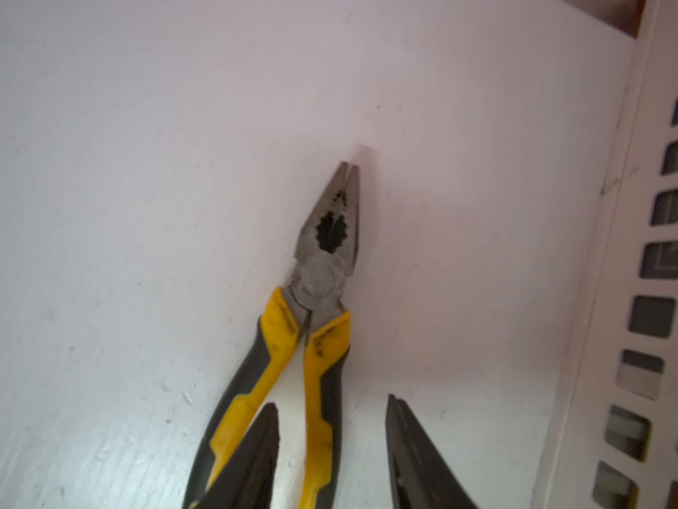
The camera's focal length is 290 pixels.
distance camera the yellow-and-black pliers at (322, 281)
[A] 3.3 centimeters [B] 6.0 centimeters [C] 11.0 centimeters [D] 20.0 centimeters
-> [C] 11.0 centimeters
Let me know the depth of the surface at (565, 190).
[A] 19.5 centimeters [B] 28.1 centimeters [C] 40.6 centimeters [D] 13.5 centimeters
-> [D] 13.5 centimeters
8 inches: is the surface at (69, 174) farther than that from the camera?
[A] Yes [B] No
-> [B] No
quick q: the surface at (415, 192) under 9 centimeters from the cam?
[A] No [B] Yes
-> [A] No
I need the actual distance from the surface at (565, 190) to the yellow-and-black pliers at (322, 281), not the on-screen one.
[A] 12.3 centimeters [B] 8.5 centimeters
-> [A] 12.3 centimeters
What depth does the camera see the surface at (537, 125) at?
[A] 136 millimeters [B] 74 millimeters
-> [A] 136 millimeters
